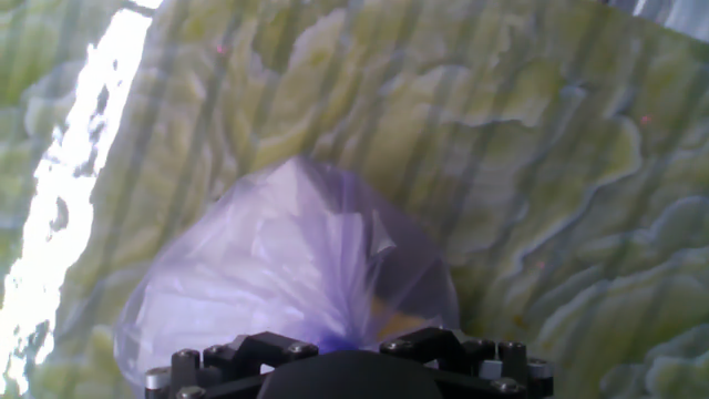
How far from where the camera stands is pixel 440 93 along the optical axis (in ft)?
1.18

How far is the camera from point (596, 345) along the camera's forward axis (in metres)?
0.38

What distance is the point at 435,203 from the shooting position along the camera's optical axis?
14.65 inches

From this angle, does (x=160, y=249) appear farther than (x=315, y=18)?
Yes

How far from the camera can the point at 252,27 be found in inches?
14.39

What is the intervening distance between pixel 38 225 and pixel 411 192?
0.982ft

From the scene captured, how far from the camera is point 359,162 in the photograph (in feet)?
1.22

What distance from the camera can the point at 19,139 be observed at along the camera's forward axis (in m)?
0.39

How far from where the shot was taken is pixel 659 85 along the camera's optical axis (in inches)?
13.64

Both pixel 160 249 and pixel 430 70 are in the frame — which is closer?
pixel 430 70

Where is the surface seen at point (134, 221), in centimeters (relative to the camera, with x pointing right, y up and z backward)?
(-17.6, -2.0, -39.5)

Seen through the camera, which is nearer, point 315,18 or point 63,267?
point 315,18

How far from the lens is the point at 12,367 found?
425mm

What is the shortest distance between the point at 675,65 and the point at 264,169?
29.8 cm

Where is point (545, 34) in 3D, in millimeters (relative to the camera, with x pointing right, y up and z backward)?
(130, 111, -349)

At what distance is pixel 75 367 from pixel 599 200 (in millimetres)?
436

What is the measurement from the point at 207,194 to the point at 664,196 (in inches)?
13.14

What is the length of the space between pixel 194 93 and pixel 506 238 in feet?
0.84

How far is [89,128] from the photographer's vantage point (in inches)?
15.25

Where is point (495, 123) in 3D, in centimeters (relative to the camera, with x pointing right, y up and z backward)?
(9.9, 5.1, -36.0)

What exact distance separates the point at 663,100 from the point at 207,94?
12.77 inches
